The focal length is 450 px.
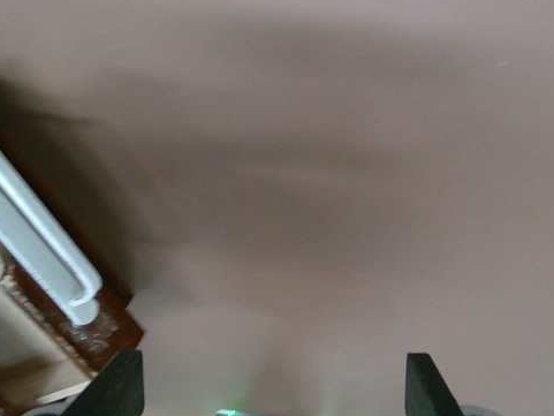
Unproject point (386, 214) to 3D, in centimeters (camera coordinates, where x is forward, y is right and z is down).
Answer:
(50.7, 12.6, 0.8)

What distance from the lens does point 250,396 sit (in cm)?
70.9

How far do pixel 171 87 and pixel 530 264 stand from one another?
17.91 inches

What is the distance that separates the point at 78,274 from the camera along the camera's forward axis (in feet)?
1.306

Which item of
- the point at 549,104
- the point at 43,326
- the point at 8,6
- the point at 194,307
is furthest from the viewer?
the point at 194,307

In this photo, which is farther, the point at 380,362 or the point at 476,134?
the point at 380,362

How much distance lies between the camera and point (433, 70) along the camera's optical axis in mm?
419

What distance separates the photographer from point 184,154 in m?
0.509

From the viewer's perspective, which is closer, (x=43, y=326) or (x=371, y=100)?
(x=43, y=326)

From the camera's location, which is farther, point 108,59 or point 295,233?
point 295,233

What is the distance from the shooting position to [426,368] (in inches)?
5.23

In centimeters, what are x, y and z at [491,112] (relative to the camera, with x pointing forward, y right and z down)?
(43.0, 21.4, -9.5)

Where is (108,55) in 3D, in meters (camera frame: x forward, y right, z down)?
(0.464, -0.172, -0.157)

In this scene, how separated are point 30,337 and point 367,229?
1.222 ft

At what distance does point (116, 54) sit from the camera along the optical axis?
1.515 ft

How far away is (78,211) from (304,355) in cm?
36.1

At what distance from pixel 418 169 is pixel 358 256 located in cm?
13.3

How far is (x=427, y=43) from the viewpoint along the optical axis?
1.336 feet

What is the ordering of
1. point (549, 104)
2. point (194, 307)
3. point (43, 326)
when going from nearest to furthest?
point (43, 326) < point (549, 104) < point (194, 307)

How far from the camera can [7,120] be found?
1.721 feet

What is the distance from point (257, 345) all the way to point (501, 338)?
332 millimetres

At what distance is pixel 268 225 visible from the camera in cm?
54.0

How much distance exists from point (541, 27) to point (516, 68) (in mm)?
40
